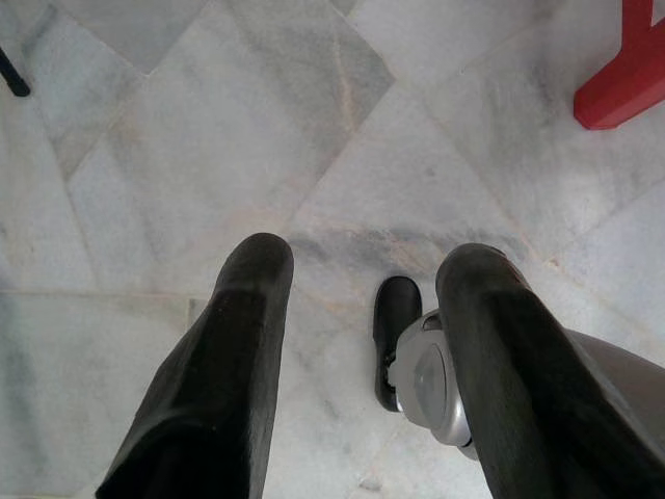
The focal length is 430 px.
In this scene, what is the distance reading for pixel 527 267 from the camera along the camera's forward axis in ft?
2.125

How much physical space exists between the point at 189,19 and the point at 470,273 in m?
0.762

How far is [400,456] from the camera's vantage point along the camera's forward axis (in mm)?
637

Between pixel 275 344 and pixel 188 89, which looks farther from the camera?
pixel 188 89

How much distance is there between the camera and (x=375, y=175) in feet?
2.169

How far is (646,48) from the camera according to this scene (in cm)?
52.0

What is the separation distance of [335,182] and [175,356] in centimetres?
61.0

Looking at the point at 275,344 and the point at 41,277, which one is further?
the point at 41,277

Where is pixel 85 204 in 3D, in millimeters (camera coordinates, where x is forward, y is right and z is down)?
(681, -404, -74)

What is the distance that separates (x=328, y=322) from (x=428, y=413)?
350mm

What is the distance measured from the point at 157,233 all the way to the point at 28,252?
0.703 ft

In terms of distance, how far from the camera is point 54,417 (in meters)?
0.665

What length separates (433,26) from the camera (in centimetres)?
67.2

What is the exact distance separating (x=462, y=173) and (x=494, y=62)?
184mm

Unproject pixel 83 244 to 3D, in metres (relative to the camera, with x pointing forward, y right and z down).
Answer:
(0.678, -0.405, -0.009)

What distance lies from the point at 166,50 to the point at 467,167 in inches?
20.50

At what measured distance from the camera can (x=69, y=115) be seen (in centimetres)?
69.0

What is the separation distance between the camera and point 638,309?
642 millimetres

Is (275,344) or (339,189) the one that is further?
(339,189)

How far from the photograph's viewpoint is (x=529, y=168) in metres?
0.655

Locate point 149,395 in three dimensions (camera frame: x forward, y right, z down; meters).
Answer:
(0.062, -0.027, 0.021)
